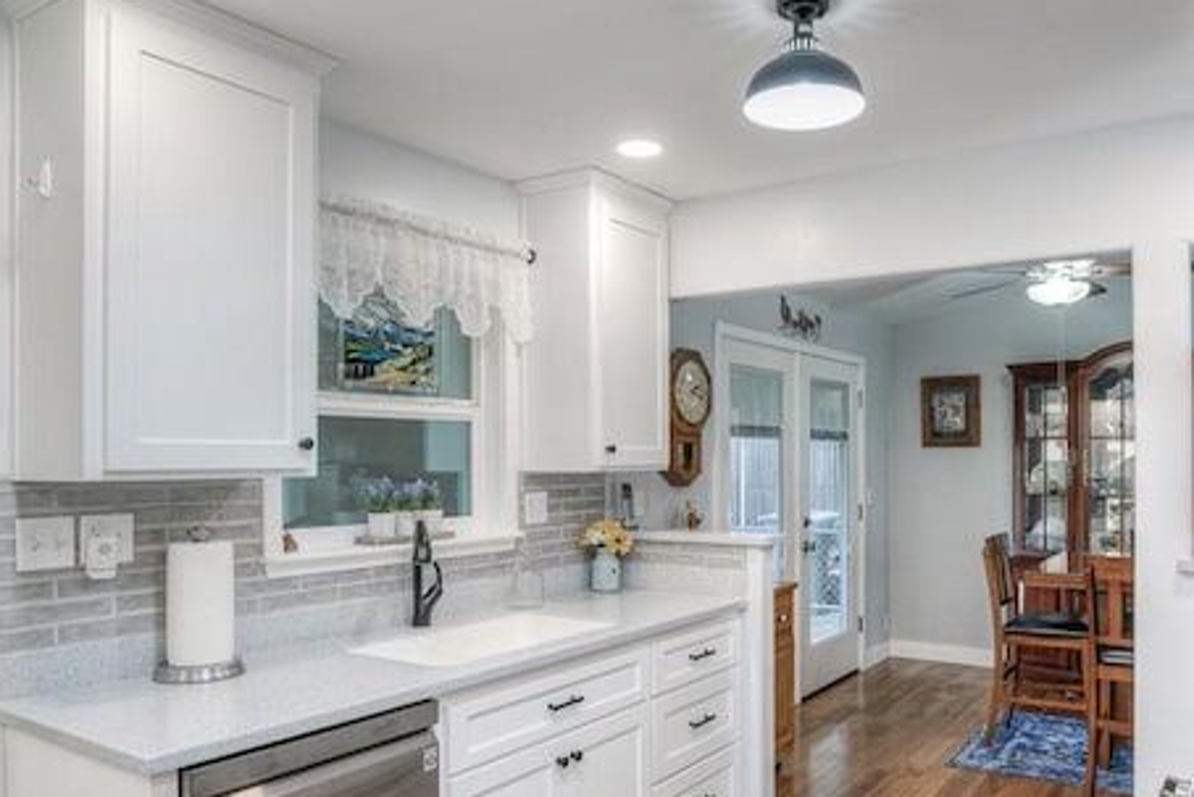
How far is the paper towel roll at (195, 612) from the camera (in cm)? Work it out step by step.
Endpoints: (199, 540), (200, 667)
True span ≈ 29.1 cm
Span in the image = √((200 - 199)² + (667 - 540)²) = 127 px
Focal length ≈ 930 px
Distance = focal length × true span / span in the image = 930 × 29.1 / 127 = 213.1 cm
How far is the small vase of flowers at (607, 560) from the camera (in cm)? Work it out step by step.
Endpoints: (608, 517), (608, 593)
True span ≈ 28.6 cm
Span in the image = 593 - 517 = 76 px
Distance = focal length × true span / span in the image = 930 × 28.6 / 76 = 350.0 cm
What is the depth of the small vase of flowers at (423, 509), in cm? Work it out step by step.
Endpoints: (431, 478), (431, 535)
True span ≈ 18.4 cm
Span in the image = 535 - 478 = 57 px
Distance = focal length × true span / span in the image = 930 × 18.4 / 57 = 300.2 cm
